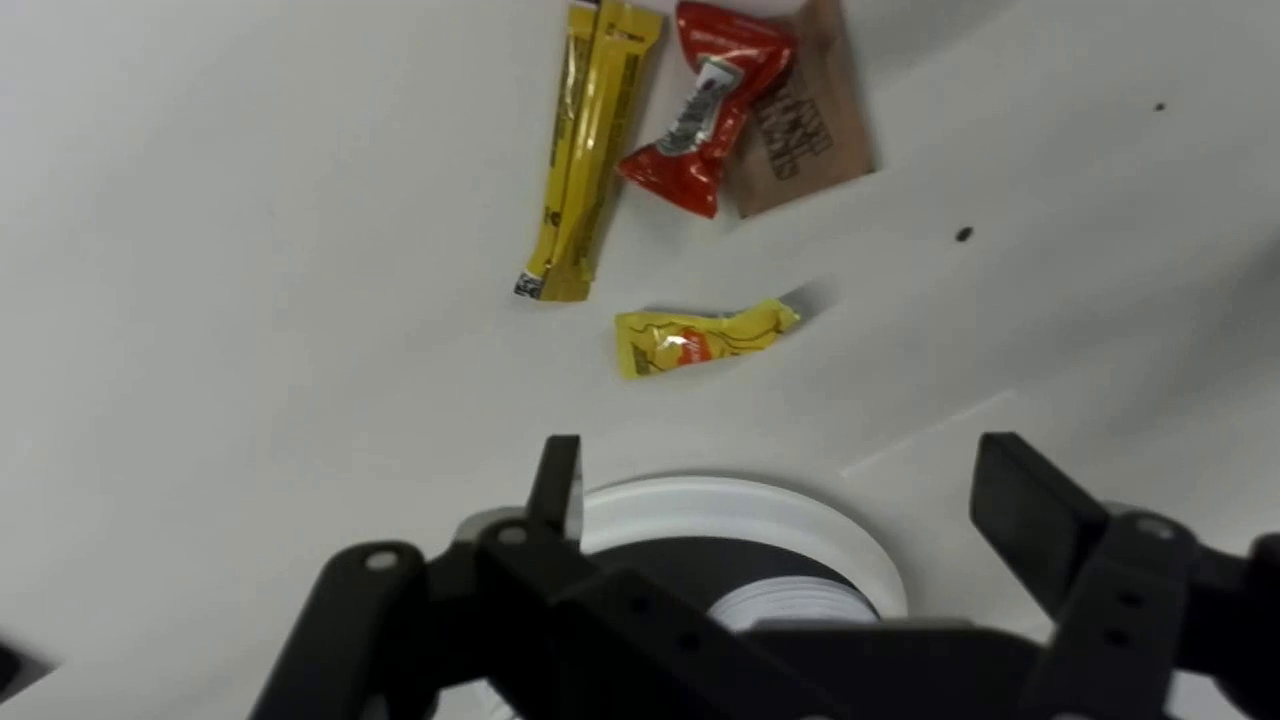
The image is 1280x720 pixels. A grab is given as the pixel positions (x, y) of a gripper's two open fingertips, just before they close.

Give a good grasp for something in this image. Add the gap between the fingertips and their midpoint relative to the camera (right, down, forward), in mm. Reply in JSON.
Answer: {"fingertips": [[693, 284], [707, 366]], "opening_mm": 41, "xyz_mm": [23, -15, 299]}

